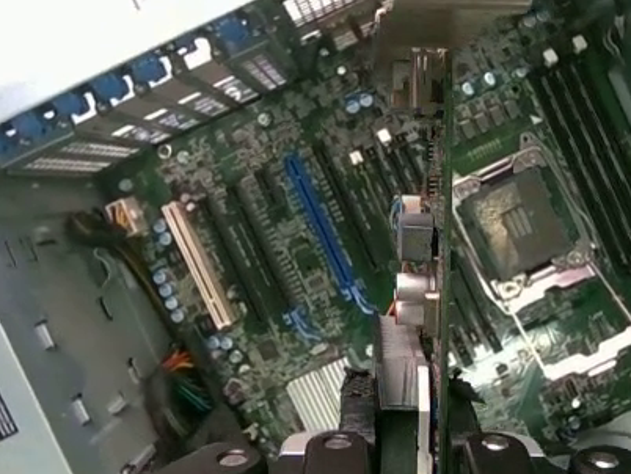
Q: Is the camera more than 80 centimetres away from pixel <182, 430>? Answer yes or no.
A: no
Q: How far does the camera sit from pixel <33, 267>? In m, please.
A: 0.316
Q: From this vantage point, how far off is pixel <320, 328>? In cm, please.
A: 40.6
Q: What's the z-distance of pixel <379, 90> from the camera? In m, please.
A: 0.392
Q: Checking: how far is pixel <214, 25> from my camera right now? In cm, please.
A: 28.2
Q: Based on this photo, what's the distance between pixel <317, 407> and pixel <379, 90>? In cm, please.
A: 20.8
